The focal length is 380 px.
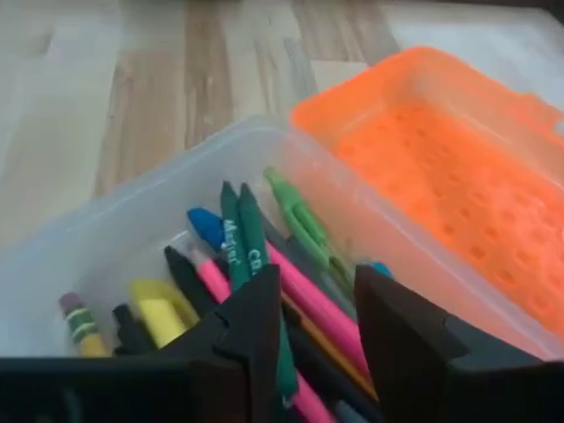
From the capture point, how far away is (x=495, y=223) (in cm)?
20.3

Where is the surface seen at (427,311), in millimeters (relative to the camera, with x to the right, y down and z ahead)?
(29, 20, 76)

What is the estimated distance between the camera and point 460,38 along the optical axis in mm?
327

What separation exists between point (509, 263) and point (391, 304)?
0.465 feet

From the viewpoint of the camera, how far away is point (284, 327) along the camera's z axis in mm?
135

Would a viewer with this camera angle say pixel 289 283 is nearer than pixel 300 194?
Yes

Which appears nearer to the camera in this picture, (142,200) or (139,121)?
(142,200)

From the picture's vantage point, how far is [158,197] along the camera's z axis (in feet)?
0.504

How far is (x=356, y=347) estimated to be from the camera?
13.1 centimetres

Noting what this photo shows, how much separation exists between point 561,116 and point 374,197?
0.470ft

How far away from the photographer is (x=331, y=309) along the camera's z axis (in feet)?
0.454

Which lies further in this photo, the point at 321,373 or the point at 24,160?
the point at 24,160

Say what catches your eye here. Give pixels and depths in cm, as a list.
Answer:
- pens [254, 241]: 14.8 cm

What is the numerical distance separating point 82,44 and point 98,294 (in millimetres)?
189

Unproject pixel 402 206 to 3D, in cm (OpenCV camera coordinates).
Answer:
(6.3, -0.3, 20.2)

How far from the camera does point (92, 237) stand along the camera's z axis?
0.456 feet

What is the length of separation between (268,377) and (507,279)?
0.494ft

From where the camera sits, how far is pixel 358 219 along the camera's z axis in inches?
6.45
